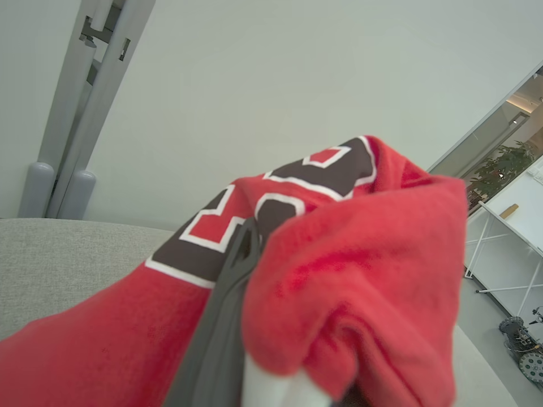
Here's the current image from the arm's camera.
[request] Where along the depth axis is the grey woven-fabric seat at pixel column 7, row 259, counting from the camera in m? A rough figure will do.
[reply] 0.23 m
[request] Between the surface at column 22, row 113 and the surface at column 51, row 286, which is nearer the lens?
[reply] the surface at column 51, row 286
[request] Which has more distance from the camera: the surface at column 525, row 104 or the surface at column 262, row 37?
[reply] the surface at column 525, row 104
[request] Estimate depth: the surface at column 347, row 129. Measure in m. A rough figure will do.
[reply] 0.72 m
